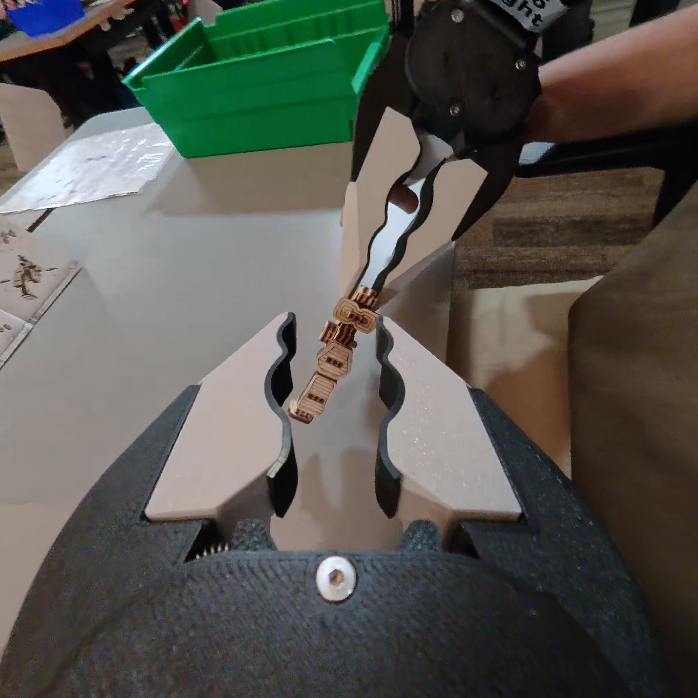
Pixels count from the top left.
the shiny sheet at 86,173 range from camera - 54.1 centimetres
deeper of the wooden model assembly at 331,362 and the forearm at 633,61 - the forearm
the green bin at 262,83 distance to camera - 37.5 centimetres
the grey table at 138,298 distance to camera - 33.9 centimetres
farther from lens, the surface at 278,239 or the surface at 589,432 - the surface at 278,239
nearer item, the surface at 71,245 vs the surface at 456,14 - the surface at 456,14
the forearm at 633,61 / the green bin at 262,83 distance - 33.9 centimetres
